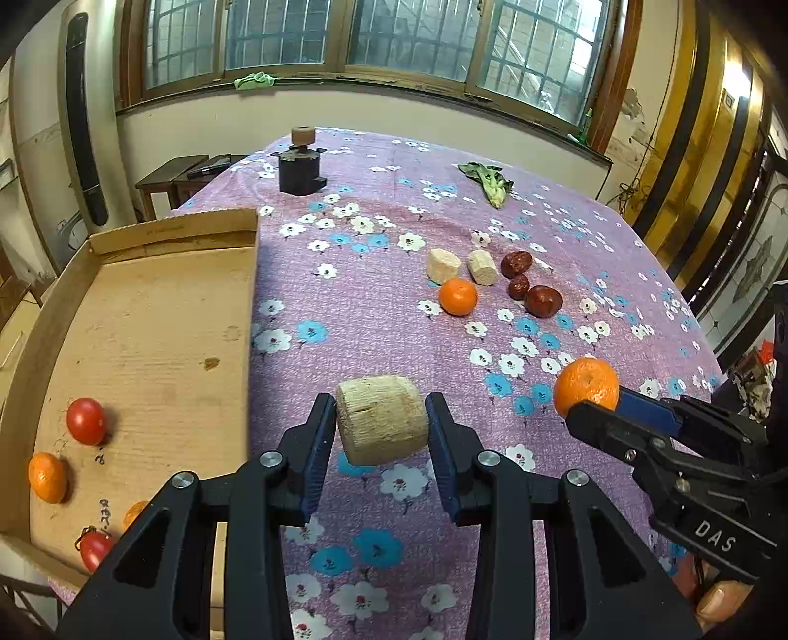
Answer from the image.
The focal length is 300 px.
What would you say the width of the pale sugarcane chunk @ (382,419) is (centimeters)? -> approx. 3.3 cm
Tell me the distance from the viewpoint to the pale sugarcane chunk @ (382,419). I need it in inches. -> approx. 4.0 in
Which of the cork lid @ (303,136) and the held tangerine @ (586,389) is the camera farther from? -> the cork lid
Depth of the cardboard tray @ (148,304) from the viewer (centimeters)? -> approx. 20.1 cm
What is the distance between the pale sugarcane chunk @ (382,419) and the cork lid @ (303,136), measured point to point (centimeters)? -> approx. 37.1 cm
